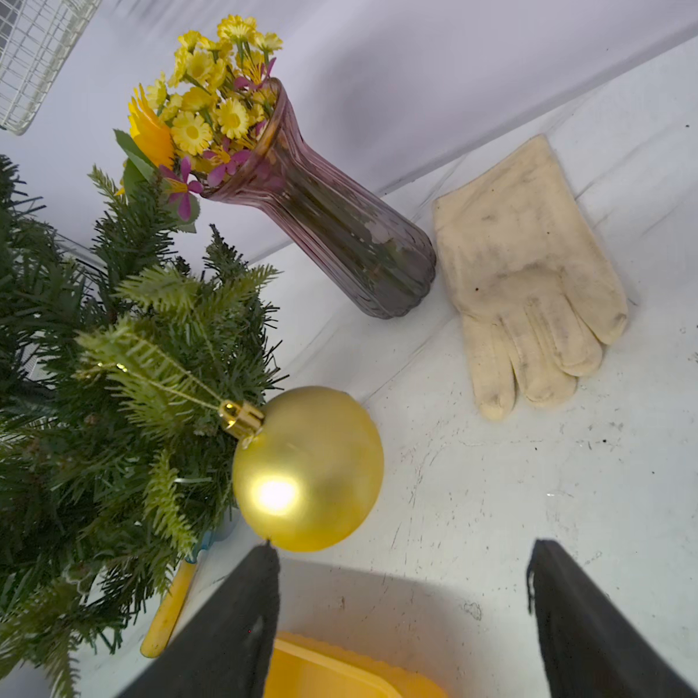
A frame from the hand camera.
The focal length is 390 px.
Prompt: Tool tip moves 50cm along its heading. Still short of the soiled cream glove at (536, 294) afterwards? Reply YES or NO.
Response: NO.

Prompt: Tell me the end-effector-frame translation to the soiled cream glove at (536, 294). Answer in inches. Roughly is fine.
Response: 4in to the right; 1in down; 10in forward.

